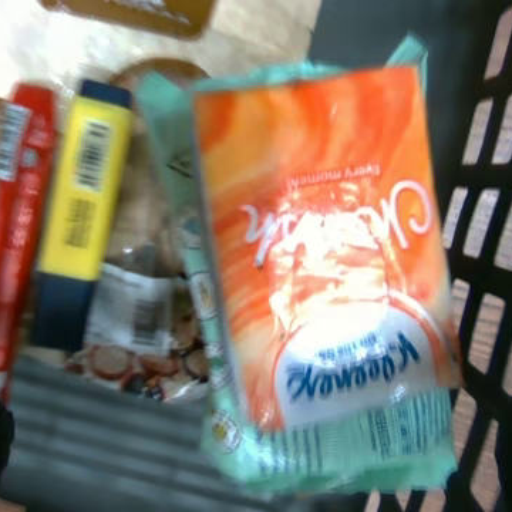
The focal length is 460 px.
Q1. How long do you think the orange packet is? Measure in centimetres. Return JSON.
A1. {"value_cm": 7.5}

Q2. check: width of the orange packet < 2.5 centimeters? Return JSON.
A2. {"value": false}

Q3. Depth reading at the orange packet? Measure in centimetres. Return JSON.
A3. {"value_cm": 10.4}

